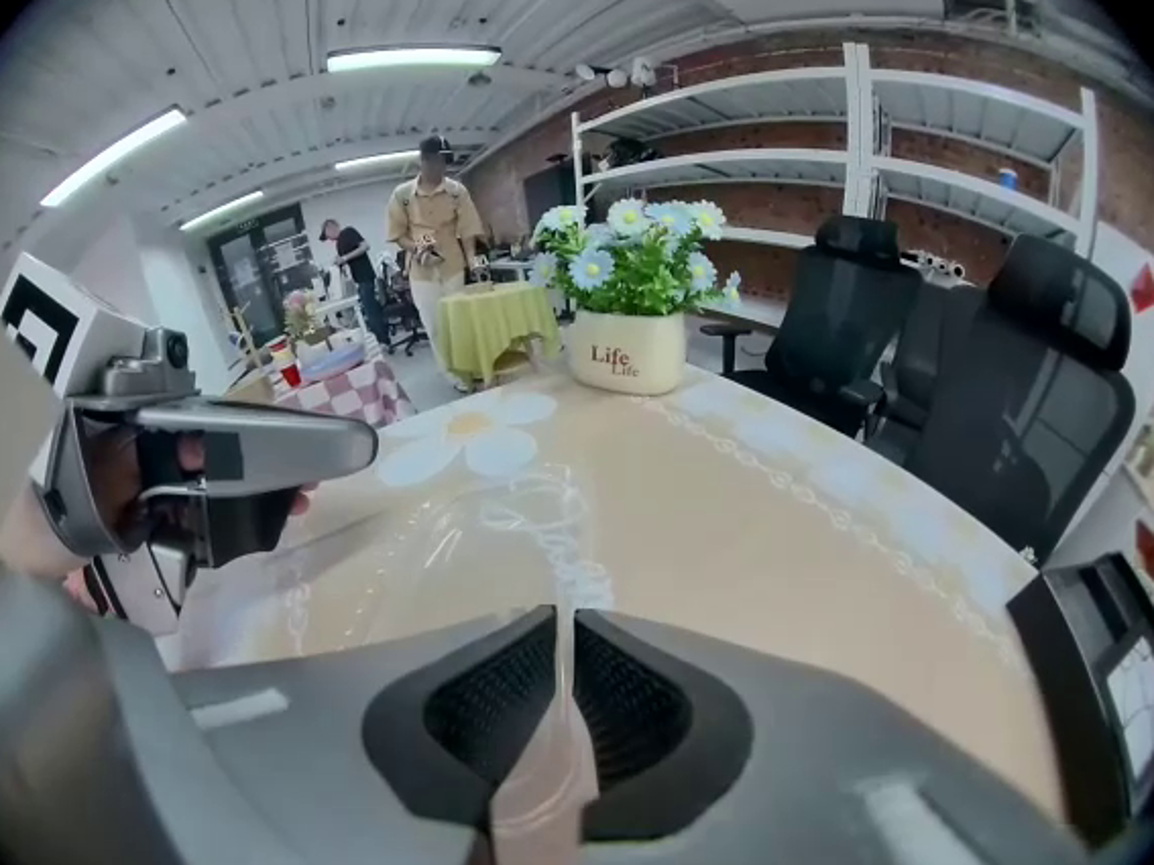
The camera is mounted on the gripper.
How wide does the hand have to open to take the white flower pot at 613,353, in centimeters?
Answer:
About 7.1 cm.
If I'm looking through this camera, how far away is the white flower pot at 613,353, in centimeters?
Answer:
About 28.2 cm.
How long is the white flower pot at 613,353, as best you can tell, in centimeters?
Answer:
About 11.8 cm.
